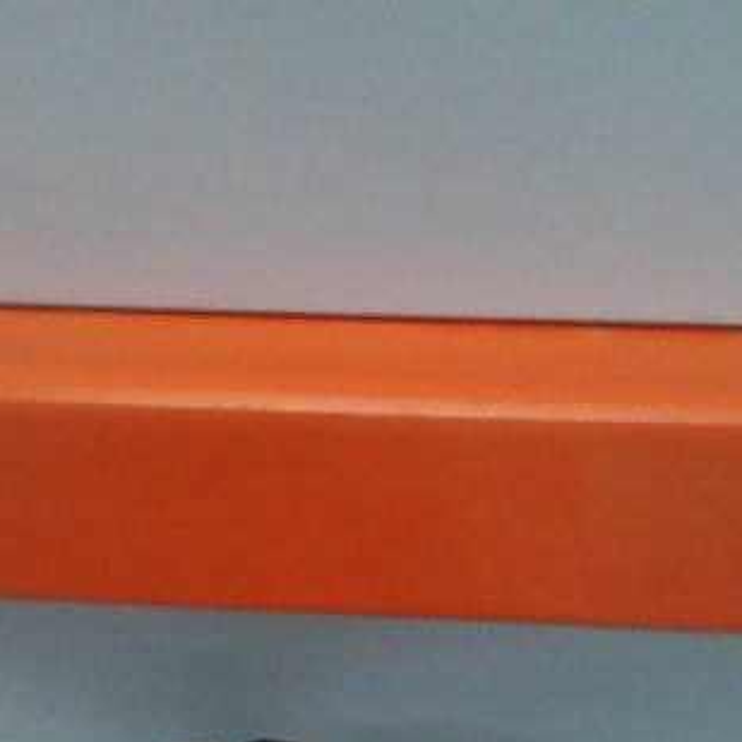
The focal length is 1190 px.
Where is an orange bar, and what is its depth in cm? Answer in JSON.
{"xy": [594, 474], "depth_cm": 10.1}
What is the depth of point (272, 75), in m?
0.098
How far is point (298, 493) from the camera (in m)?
0.105
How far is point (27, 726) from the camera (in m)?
0.147
